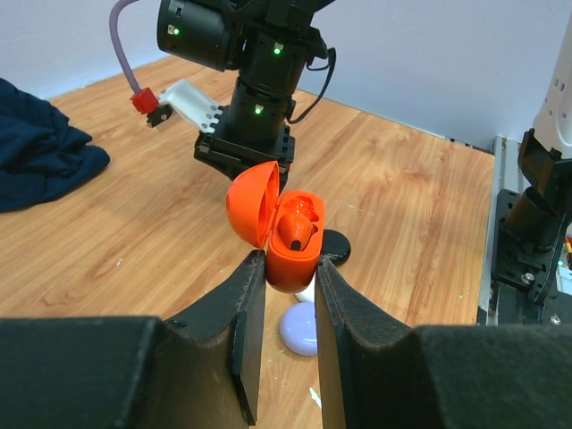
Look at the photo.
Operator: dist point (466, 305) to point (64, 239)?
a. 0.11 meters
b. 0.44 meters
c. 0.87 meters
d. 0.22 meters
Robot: b
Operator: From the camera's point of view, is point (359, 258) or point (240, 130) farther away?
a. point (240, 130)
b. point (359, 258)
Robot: b
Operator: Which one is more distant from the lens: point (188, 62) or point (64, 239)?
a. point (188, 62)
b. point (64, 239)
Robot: a
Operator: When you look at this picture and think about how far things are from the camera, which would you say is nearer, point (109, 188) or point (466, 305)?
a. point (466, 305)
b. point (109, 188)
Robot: a
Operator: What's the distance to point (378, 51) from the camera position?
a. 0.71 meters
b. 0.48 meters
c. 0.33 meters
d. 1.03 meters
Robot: a
